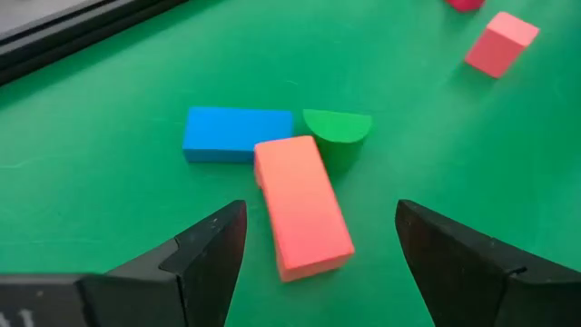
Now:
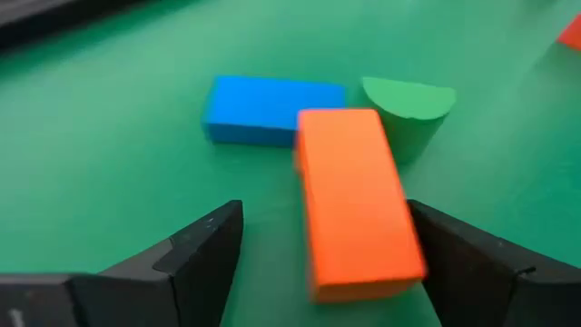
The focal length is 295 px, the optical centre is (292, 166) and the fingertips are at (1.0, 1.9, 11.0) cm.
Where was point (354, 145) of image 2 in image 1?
[297, 166]
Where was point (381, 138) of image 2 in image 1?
[316, 159]
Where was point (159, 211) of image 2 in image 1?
[152, 220]
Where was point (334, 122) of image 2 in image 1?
[282, 148]
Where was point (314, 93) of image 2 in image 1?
[268, 120]
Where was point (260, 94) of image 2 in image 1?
[225, 123]
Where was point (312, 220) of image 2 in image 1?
[270, 223]
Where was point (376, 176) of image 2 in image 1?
[313, 189]
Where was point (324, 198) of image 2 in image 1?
[278, 207]
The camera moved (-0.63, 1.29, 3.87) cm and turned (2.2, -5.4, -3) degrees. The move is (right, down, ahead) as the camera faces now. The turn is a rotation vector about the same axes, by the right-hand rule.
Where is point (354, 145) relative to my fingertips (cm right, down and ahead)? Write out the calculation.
In image 1: (297, 166)
Lens distortion: small
With the camera's turn undone = (297, 166) rotated by (-2.2, 5.4, 3) degrees = (325, 178)
Disparity in y = 178 − 145 = 33 px
Pixels from centre = 178 − 166 = 12 px
Depth = (focal length × move down − pixels from centre × move ahead) ÷ disparity = (295 × 1.29 − 12 × 3.87) ÷ 33 = (380.55 − 46.44) ÷ 33 = 334.11 ÷ 33 = 10.1 cm
Right of the camera = (x − centre x) × depth ÷ focal length = (354 − 292) × 10.1 ÷ 295 = 2.1 cm
Down from the camera = (y − centre y) × depth ÷ focal length = (145 − 166) × 10.1 ÷ 295 = -0.7 cm
From the fingertips = (right, down, depth) − fingertips = (2.1, -0.7, 10.1) − (1.0, 1.9, 11.0) = (1.1, -2.6, -0.9) cm
Between the fingers? no
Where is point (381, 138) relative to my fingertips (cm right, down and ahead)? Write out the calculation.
In image 1: (316, 159)
Lens distortion: small
With the camera's turn undone = (316, 159) rotated by (-2.2, 5.4, 3) degrees = (344, 172)
Disparity in x = 344 − 381 = -37 px
Pixels from centre = 344 − 292 = 52 px
Depth = (focal length × move right − pixels from centre × move ahead) ÷ disparity = (295 × (-0.63) − 52 × 3.87) ÷ (-37) = (-185.85 − 201.24) ÷ (-37) = -387.09 ÷ (-37) = 10.5 cm
Right of the camera = (x − centre x) × depth ÷ focal length = (381 − 292) × 10.5 ÷ 295 = 3.2 cm
Down from the camera = (y − centre y) × depth ÷ focal length = (138 − 166) × 10.5 ÷ 295 = -1.0 cm
From the fingertips = (right, down, depth) − fingertips = (3.2, -1.0, 10.5) − (1.0, 1.9, 11.0) = (2.2, -2.9, -0.5) cm
Between the fingers? no
